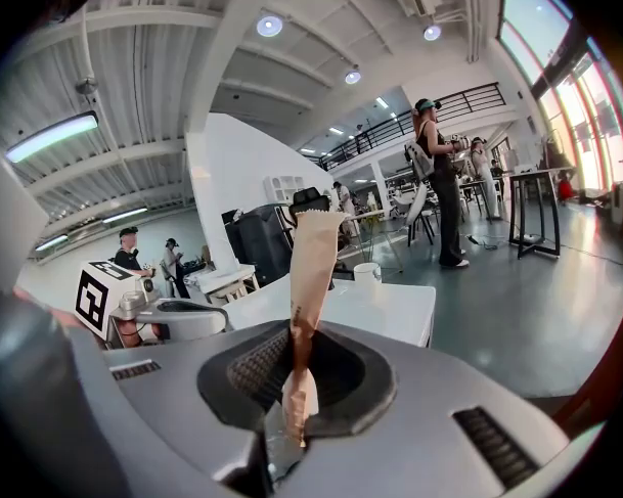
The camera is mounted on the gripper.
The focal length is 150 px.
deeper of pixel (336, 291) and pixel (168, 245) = pixel (168, 245)
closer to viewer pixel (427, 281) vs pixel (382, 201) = pixel (427, 281)
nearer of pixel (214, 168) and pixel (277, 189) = pixel (214, 168)
